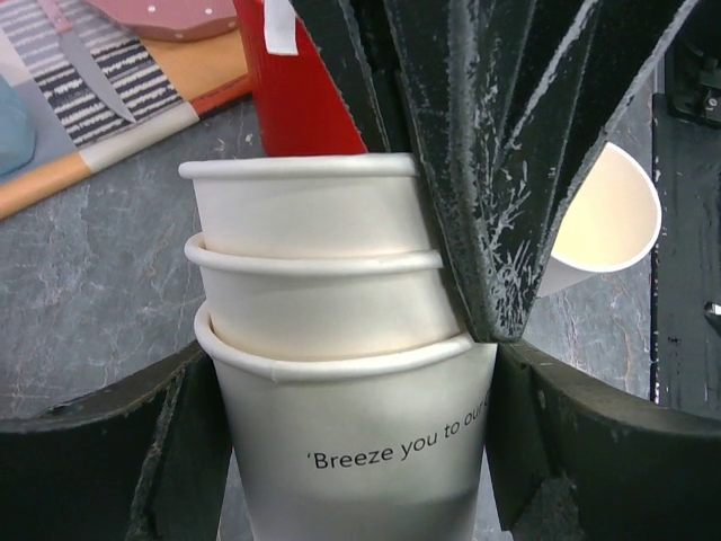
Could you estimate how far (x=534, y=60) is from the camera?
7.1 centimetres

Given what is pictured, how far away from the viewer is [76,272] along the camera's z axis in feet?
1.042

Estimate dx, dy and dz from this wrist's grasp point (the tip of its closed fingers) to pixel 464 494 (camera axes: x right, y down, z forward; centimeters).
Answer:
(2.5, 3.5, -4.3)

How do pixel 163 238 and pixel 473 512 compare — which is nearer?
pixel 473 512

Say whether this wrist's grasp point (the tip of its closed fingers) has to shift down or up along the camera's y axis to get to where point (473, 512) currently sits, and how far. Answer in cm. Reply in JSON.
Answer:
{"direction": "down", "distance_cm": 4.4}

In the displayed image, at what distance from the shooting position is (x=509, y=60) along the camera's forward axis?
0.068 m

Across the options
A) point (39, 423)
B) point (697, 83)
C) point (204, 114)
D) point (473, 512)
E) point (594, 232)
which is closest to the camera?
point (39, 423)

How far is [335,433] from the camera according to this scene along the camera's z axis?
0.283 ft

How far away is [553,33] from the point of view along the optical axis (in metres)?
0.069

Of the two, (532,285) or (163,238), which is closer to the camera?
(532,285)

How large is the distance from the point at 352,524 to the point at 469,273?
0.196ft

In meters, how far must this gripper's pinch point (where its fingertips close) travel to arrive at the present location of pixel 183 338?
0.206

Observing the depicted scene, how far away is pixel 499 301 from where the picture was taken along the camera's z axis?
0.084 meters

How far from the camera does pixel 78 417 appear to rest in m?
0.070

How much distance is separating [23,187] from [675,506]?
1.342ft

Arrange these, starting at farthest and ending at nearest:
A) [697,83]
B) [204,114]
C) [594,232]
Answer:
1. [697,83]
2. [204,114]
3. [594,232]

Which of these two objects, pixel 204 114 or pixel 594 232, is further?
pixel 204 114

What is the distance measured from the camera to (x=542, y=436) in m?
0.088

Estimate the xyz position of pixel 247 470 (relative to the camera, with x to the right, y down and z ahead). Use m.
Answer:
(-0.028, 0.047, 0.104)

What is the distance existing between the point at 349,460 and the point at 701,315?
1.231 ft

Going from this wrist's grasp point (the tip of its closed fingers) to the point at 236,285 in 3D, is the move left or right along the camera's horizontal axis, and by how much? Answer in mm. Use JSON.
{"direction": "left", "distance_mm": 24}

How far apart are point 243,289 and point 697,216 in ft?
1.426

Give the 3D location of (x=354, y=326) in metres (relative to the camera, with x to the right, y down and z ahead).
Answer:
(-0.002, 0.010, 0.081)

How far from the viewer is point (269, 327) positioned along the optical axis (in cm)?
8.4

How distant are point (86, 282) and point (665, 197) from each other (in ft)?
1.568

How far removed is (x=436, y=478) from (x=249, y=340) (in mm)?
51

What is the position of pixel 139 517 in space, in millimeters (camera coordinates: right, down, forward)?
(-39, 42, 75)
